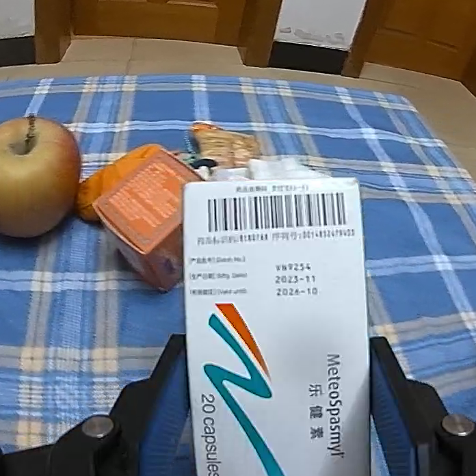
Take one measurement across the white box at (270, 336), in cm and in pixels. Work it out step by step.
Real size ≈ 4.8 cm
Edge pixels: (186, 339), (367, 333)
Apparent size = sqrt((367 - 186)^2 + (339 - 333)^2) = 181 px
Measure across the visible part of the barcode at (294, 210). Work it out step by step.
Real size ≈ 3.7 cm
Edge pixels: (208, 215), (344, 208)
Apparent size = sqrt((344 - 208)^2 + (215 - 208)^2) = 136 px
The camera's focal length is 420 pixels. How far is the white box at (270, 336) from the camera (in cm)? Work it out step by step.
Distance = focal length * real size / apparent size = 420 * 4.8 / 181 = 11.1 cm
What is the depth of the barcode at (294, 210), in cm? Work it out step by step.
Distance = focal length * real size / apparent size = 420 * 3.7 / 136 = 11.4 cm
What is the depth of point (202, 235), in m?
0.110
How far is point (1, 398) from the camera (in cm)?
15.2
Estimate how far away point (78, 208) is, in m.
0.233
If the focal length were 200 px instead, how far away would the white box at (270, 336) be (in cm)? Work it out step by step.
Distance = focal length * real size / apparent size = 200 * 4.8 / 181 = 5.3 cm
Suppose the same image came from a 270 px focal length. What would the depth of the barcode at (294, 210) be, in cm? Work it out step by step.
Distance = focal length * real size / apparent size = 270 * 3.7 / 136 = 7.3 cm
